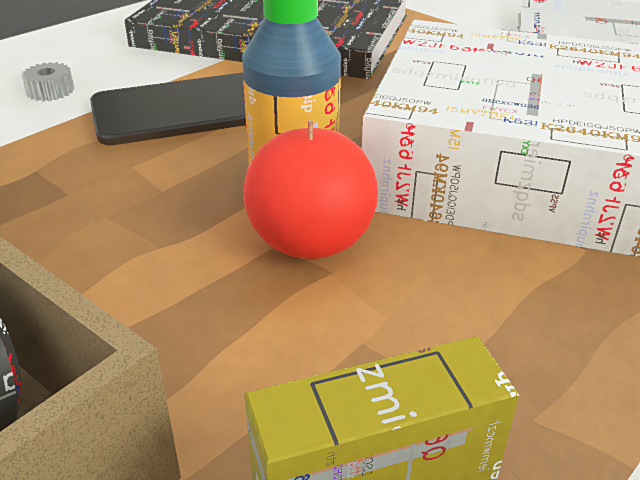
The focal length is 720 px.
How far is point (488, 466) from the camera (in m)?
0.242
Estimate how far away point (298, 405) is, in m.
0.217
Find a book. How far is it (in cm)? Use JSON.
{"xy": [241, 18], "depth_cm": 62.5}
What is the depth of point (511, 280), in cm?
38.8
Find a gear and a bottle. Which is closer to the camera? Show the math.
Gear: at (48, 81), depth ≈ 54.5 cm
Bottle: at (290, 74), depth ≈ 39.1 cm
Compare the depths: 39.1 < 54.5
Closer: bottle
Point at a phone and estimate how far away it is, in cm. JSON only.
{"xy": [168, 109], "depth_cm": 52.5}
